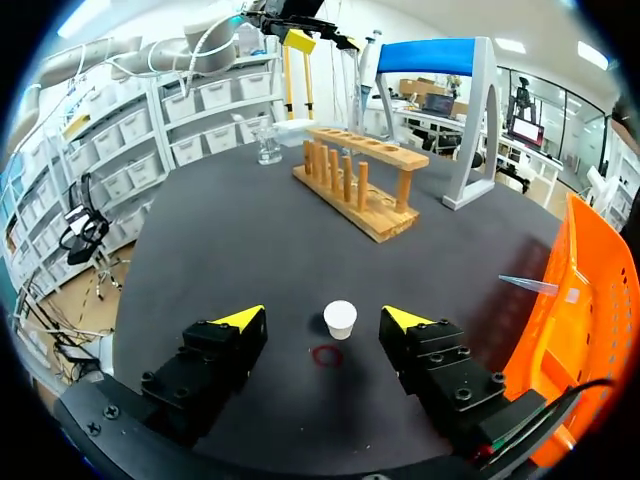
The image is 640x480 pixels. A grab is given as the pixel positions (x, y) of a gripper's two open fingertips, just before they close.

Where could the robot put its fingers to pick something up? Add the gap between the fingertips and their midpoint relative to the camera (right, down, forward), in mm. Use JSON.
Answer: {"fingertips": [[312, 327], [369, 325]], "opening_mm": 41, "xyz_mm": [12, 68, 142]}

